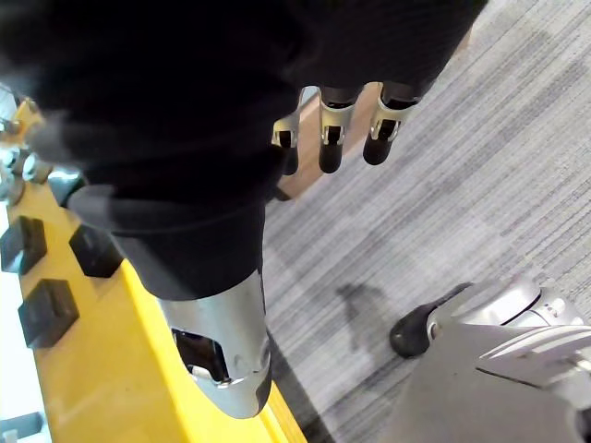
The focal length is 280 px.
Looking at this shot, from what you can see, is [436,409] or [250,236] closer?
[250,236]

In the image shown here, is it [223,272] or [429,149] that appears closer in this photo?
[223,272]

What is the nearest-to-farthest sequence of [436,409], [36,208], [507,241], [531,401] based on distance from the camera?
[531,401] < [436,409] < [507,241] < [36,208]

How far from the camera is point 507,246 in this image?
1.666ft

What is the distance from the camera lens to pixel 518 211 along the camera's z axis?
512mm

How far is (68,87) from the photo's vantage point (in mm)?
38

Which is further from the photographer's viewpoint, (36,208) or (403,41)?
(36,208)

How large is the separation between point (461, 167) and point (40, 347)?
3.108 feet

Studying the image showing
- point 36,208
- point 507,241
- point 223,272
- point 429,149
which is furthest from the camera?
point 36,208

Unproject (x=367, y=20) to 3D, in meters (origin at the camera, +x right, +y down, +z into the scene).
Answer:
(0.016, -0.042, 0.055)

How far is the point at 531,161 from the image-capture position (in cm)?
52.1

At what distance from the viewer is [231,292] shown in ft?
0.22

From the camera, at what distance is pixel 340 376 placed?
1.876 feet

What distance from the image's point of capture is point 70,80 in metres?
0.04

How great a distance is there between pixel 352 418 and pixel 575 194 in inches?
22.71

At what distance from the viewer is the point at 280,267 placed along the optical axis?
683mm

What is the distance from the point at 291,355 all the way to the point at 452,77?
0.71m

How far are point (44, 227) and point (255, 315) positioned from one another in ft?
2.90

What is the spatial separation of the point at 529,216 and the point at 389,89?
1.804ft

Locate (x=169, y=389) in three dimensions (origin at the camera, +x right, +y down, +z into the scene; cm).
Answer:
(-19.7, 26.1, 46.5)

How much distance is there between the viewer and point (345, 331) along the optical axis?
1.925ft

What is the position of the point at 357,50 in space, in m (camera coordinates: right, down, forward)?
(0.016, -0.041, 0.063)

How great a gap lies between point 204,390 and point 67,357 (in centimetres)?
68.3
